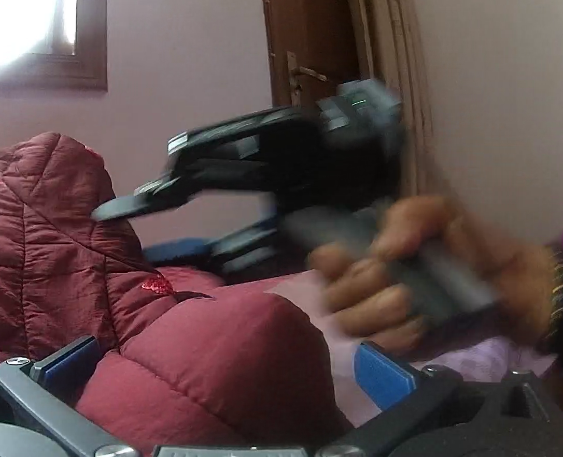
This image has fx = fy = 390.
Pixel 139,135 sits 70 centimetres from the camera.
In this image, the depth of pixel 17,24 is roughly 49 centimetres.
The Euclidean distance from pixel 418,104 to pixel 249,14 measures 88 centimetres.
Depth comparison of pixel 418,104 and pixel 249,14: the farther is pixel 418,104.
